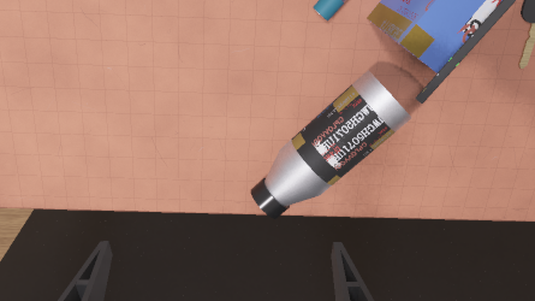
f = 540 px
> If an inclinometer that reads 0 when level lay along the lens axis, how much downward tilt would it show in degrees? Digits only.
66
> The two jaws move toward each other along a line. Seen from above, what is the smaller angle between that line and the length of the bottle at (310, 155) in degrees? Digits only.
44
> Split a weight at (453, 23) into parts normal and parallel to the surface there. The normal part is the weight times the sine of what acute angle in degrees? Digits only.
90
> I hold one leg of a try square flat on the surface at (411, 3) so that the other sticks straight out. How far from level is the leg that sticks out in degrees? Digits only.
0
